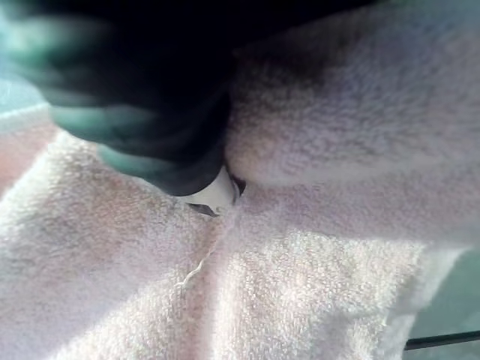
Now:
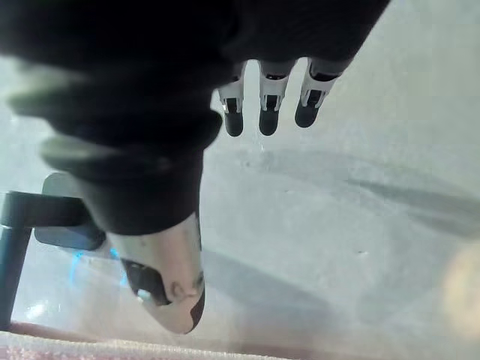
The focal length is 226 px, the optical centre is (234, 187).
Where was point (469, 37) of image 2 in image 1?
out of view
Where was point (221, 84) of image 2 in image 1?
on the gripper
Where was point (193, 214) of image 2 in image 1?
on the gripper
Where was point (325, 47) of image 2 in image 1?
on the gripper
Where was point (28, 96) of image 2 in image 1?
moved
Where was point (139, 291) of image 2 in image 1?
on the gripper
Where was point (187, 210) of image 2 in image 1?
on the gripper
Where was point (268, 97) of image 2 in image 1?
moved
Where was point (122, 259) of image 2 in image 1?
on the gripper
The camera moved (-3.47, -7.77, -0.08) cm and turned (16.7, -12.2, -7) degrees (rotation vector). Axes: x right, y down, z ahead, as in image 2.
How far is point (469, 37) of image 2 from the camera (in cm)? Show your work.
Match in image 1: out of view, so can't triangulate
Depth by eye ≈ 18.8 cm
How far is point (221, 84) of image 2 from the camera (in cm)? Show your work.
Match in image 1: it moves with the camera, so can't triangulate
Depth by eye ≈ 5.8 cm
